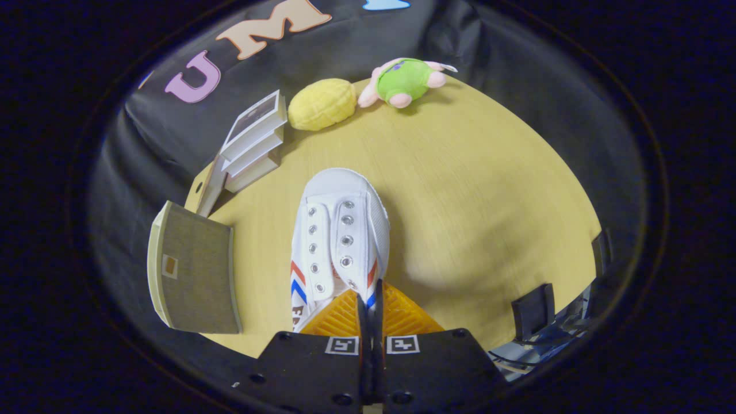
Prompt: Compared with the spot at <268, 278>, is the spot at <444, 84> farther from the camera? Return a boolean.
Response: True

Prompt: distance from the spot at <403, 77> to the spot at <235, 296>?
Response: Around 59.9 cm

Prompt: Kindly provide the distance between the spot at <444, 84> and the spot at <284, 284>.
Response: Around 63.3 cm

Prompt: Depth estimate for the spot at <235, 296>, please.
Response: Around 27.2 cm

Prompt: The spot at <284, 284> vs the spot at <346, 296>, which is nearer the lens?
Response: The spot at <346, 296>

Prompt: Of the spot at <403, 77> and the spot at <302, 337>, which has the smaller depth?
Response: The spot at <302, 337>

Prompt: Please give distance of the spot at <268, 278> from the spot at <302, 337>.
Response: Around 26.0 cm

